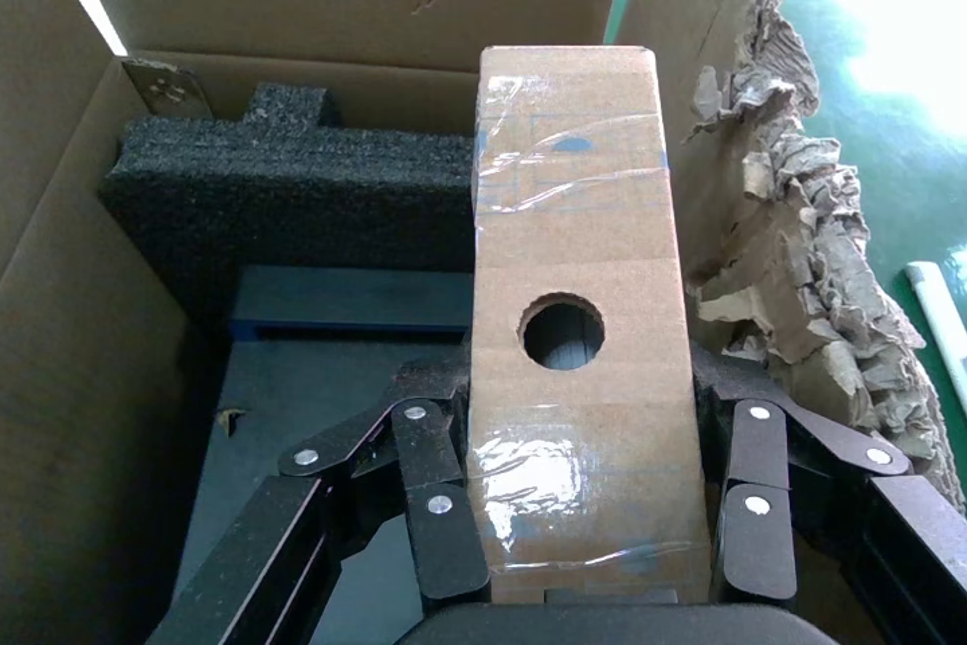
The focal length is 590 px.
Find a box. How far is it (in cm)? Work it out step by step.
Pixel: (583, 456)
Edge pixels: (473, 332), (683, 318)
Apparent size = sqrt((683 - 473)^2 + (332 - 318)^2) = 210 px
Real size: about 4.7 cm
Depth = focal length * real size / apparent size = 590 * 4.7 / 210 = 13.2 cm
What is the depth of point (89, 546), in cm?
30.9
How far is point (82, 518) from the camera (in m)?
0.303
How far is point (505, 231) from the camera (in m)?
0.139
